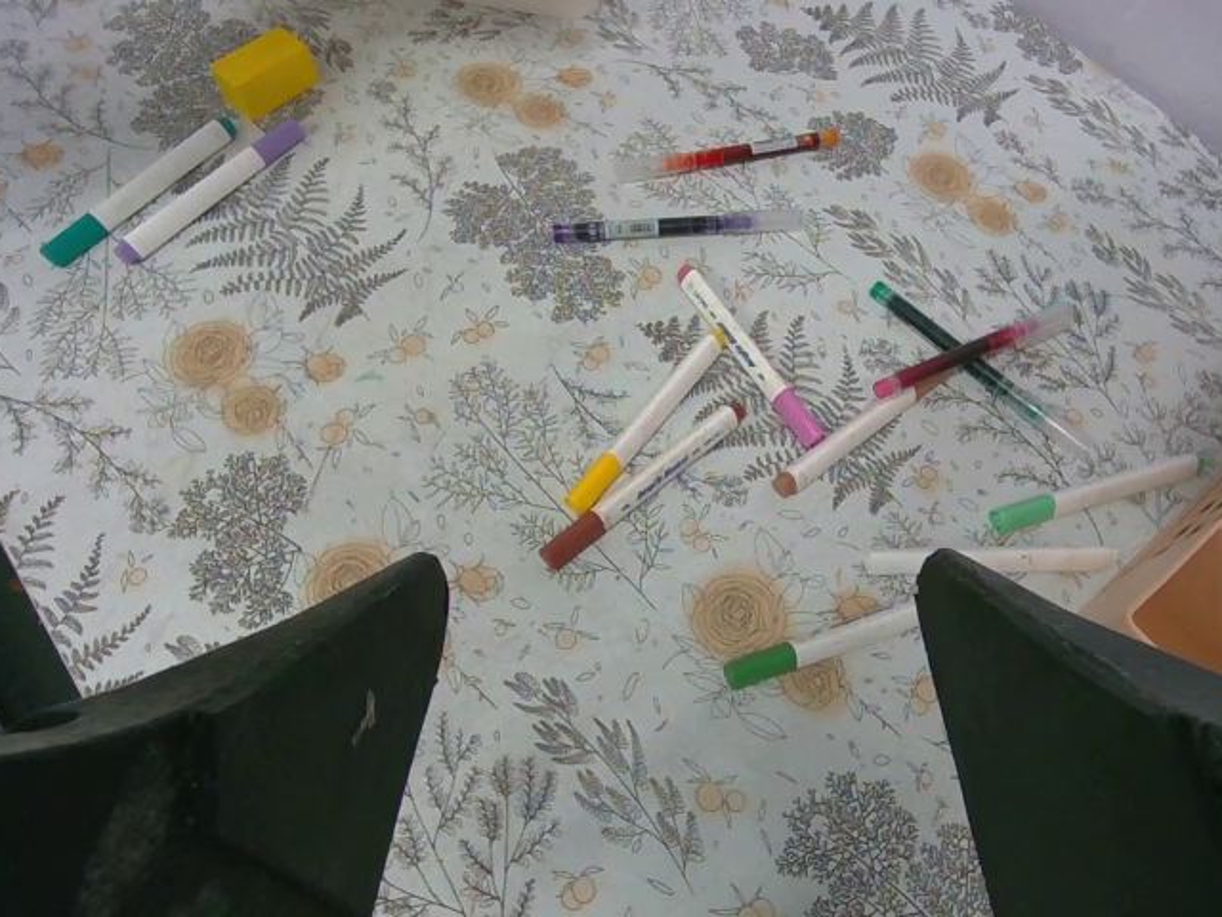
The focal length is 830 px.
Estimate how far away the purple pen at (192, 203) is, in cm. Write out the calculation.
Actual span ≈ 12.3 cm
Edge pixels: (121, 257), (299, 124)
Apparent span = √((299 - 121)² + (257 - 124)²) = 222 px
Distance from the camera = focal length × actual span / apparent span = 830 × 12.3 / 222 = 46.0 cm
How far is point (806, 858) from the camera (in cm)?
33.0
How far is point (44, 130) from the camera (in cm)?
46.3
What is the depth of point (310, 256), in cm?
44.0
